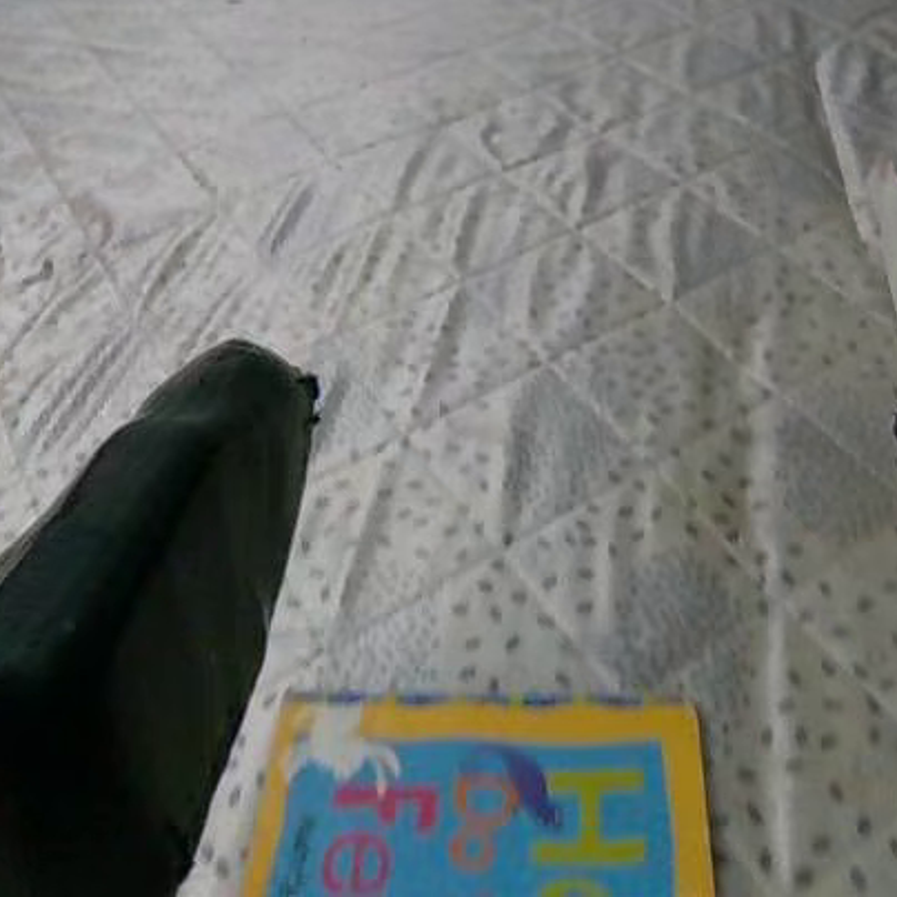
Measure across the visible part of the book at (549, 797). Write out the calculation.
Actual size ≈ 19.1 cm
Edge pixels: (263, 797), (704, 797)
Size in the image = 704 - 263 = 441 px
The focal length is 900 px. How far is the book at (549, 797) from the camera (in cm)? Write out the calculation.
Depth = focal length * actual size / size in the image = 900 * 19.1 / 441 = 39.0 cm
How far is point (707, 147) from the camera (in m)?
0.726
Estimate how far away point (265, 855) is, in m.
0.377
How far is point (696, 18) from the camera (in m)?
0.877
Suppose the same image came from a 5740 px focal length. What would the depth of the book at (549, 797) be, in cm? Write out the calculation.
Depth = focal length * actual size / size in the image = 5740 * 19.1 / 441 = 248.6 cm
